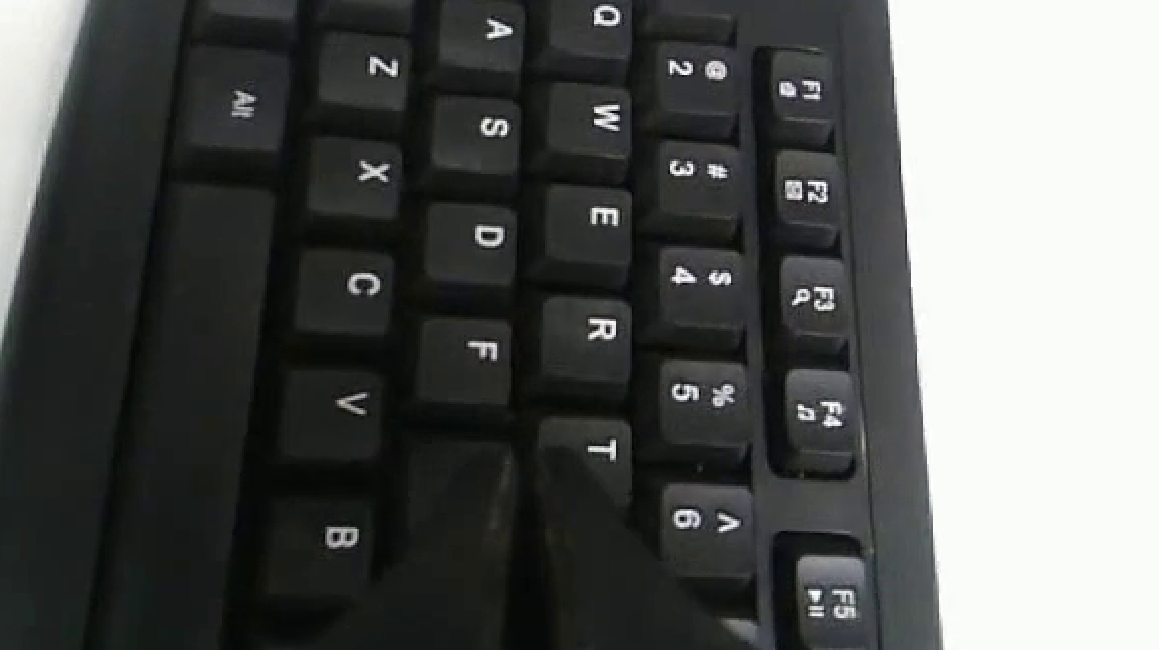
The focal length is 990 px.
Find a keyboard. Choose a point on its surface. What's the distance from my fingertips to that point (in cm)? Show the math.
Where the fingertips would meet: pixel (524, 572), depth ~ 12.0 cm
Keyboard: pixel (457, 154), depth ~ 16.3 cm
Ahead = object depth - fingertip depth = 16.3 - 12.0 = 4.3 cm
Right of the fingertips ~ -1.0 cm
Down from the fingertips ~ -5.6 cm
Straight-line distance = sqrt(ahead**2 + right**2 + down**2) = sqrt(4.3**2 + (-1.0)**2 + (-5.6)**2) = 7.1 cm
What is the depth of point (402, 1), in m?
0.170
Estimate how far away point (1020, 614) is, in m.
0.177
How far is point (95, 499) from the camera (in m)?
0.143
